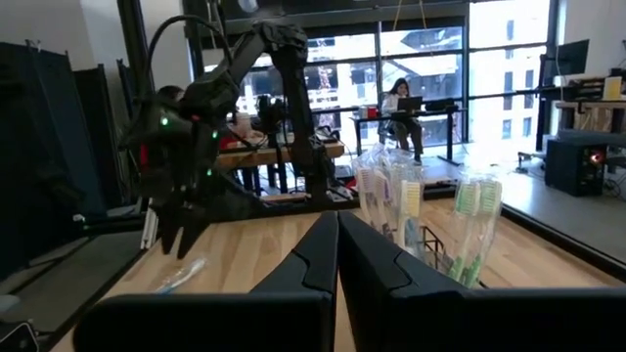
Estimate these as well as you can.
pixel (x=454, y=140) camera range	16.0 ft.
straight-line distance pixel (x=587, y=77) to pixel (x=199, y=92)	13.6 ft.
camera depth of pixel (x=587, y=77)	10.5 ft.
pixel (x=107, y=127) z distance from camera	11.1 ft.
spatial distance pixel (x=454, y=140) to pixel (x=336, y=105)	6.2 ft.
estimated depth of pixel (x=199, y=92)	1.5 ft.
